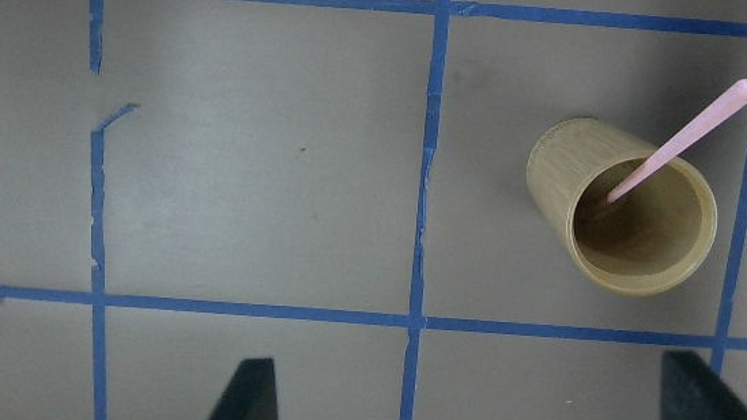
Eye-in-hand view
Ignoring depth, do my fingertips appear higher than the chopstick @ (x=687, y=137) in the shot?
No.
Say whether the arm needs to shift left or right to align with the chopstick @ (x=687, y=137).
Right.
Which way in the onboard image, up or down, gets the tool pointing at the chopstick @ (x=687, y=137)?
Up.
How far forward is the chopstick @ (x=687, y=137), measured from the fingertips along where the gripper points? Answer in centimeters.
13.9 cm.
